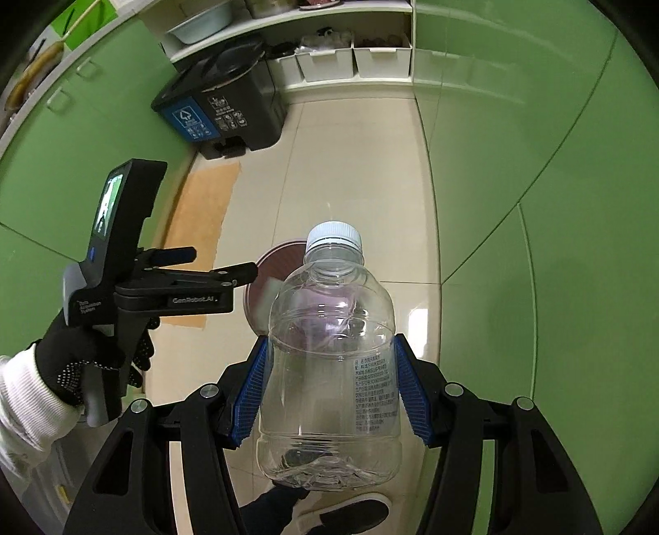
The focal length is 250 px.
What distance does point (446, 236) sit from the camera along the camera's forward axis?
1.691 ft

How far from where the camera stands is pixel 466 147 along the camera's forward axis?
13.05 inches

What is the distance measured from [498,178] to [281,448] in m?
0.33

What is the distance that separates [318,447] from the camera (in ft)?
0.26

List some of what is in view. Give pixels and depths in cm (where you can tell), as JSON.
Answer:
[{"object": "ribbed white plastic cap", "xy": [334, 235], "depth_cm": 12.8}, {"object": "clear bottle", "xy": [329, 371]}]

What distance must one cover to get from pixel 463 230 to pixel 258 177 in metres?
0.69

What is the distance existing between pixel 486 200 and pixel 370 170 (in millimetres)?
515

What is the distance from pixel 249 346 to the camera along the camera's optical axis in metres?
0.66

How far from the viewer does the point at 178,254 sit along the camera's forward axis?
0.798ft

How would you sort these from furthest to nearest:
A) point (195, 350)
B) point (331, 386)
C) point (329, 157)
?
point (329, 157), point (195, 350), point (331, 386)

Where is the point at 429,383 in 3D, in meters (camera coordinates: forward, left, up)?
(0.081, -0.035, -0.037)

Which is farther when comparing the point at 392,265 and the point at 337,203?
the point at 337,203

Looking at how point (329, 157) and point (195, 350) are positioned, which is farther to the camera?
point (329, 157)

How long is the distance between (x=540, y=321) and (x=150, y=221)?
103.5 cm

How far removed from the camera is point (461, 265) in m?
0.41

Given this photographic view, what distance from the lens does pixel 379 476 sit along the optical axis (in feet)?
0.25

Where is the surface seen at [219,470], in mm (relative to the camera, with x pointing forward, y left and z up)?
(43, 27, -46)

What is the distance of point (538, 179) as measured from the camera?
15.2 cm
